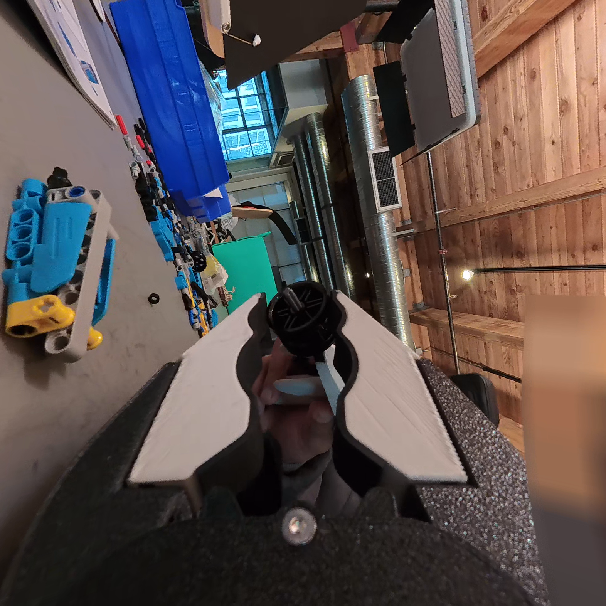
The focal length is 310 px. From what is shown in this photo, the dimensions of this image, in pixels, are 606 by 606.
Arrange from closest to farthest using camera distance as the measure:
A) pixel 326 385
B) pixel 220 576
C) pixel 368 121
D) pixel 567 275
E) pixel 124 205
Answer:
pixel 220 576 < pixel 326 385 < pixel 124 205 < pixel 567 275 < pixel 368 121

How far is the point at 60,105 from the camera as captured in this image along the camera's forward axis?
0.18 meters

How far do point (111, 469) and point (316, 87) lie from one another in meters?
6.25

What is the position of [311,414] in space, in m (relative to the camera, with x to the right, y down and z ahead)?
(0.006, 0.079, 0.210)

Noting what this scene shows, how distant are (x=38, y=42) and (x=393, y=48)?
5.18 metres

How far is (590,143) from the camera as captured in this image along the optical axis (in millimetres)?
2310

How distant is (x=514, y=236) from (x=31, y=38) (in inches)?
143.05

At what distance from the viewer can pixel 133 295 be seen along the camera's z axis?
0.21 meters

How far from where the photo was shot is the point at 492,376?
3.65m

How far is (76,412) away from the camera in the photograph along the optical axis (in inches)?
4.26

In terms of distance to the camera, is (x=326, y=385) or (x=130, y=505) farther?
(x=326, y=385)

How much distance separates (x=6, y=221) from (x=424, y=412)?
14.2 cm

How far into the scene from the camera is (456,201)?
3.67 metres

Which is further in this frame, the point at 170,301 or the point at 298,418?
the point at 170,301

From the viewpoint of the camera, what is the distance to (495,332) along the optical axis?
306.7 centimetres

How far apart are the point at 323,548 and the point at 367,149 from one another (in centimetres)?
416.3

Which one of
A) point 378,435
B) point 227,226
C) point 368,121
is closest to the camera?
point 378,435

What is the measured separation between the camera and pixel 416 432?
7.0 cm

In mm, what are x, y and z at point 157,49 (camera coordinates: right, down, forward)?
(-215, -370, 488)

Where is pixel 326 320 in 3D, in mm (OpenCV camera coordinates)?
(10, 8, 135)

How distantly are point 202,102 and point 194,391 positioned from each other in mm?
545

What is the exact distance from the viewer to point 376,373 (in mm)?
87

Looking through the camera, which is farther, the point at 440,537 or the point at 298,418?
the point at 298,418
